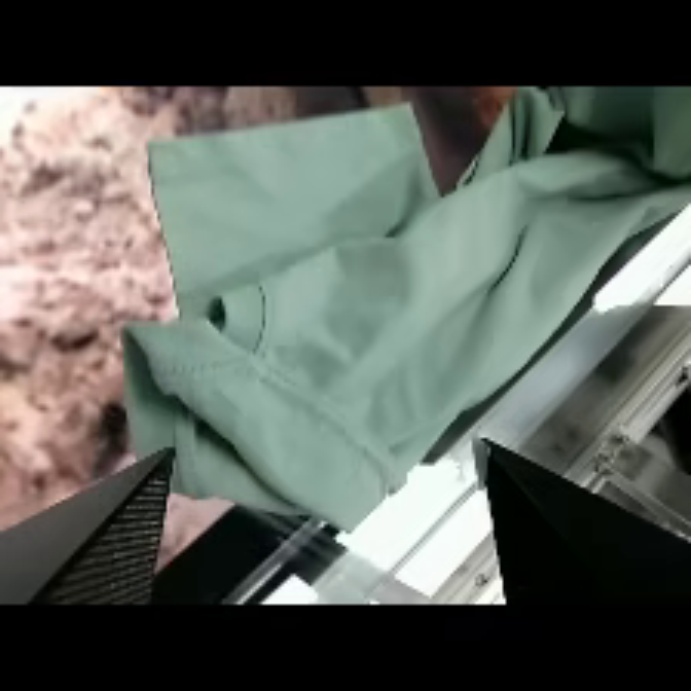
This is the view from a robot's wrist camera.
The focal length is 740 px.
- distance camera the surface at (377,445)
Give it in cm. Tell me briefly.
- From the viewpoint of this photo, the surface at (377,445) is 43.3cm away.
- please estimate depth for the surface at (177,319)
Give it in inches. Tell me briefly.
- The surface at (177,319) has a depth from the camera of 15.2in.
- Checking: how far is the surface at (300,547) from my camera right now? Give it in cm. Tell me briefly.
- The surface at (300,547) sits 44.7cm from the camera.
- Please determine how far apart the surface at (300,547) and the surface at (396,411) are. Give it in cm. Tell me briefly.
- From the surface at (300,547) to the surface at (396,411) it is 10.0cm.
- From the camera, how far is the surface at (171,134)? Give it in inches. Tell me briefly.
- The distance between the lens and the surface at (171,134) is 14.9in.
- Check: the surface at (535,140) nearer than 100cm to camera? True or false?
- True
